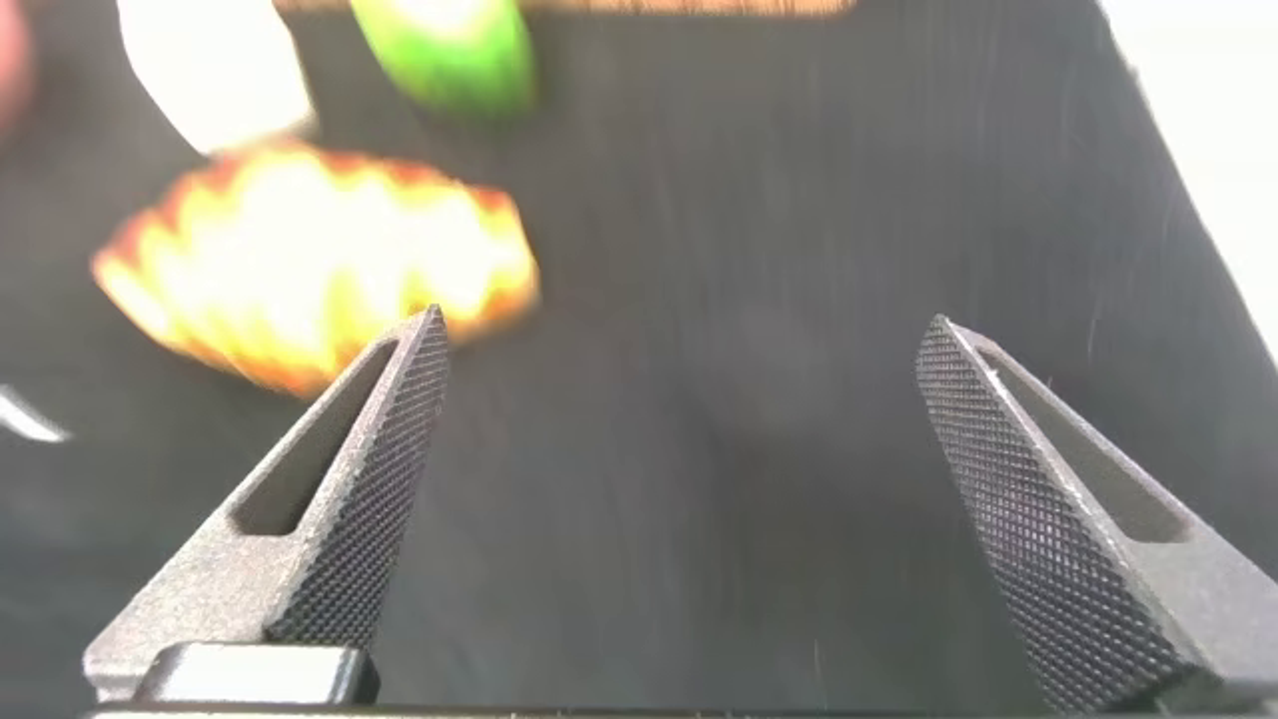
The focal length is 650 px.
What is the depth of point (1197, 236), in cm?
28.4
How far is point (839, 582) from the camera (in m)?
0.218
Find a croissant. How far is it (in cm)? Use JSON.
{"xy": [310, 254], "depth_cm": 22.7}
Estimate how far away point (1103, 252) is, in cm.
28.3
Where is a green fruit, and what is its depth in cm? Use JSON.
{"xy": [448, 48], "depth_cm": 27.8}
